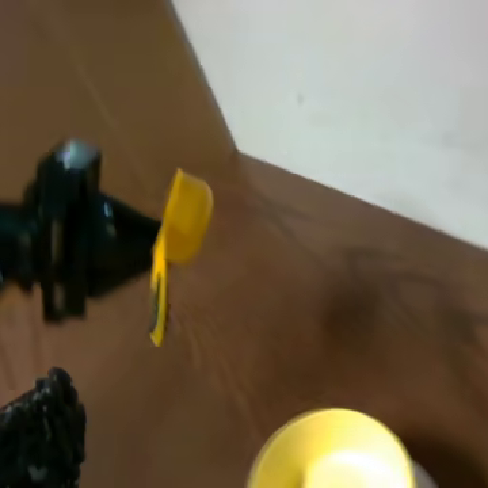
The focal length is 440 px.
Q: What's the distance to the yellow plastic scoop at (186, 218) from the camera position in metres?
A: approximately 0.288 m
Q: Does the yellow plastic scoop at (186, 218) lie on the left-hand or right-hand side of the gripper?
A: left
